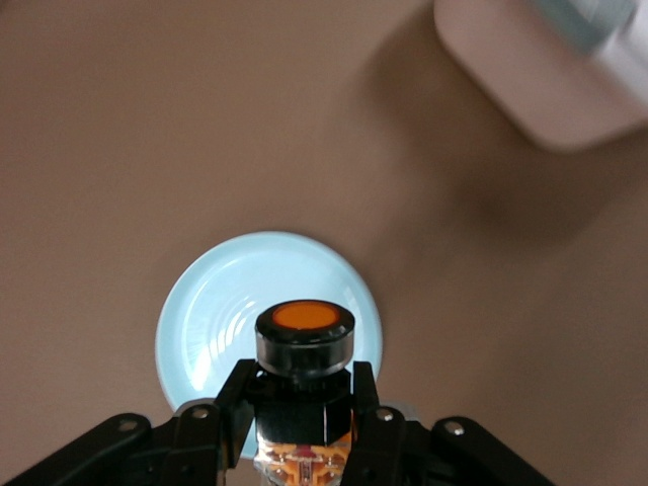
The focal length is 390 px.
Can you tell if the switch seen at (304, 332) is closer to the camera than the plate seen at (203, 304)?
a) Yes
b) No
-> a
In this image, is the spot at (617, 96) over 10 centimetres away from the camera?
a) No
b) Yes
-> b
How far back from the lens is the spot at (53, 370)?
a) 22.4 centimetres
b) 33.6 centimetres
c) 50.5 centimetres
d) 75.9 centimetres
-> b
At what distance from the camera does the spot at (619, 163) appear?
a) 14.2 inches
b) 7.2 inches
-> a
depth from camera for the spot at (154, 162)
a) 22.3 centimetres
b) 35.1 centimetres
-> b
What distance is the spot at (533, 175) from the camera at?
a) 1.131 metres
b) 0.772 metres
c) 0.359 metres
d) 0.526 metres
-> c
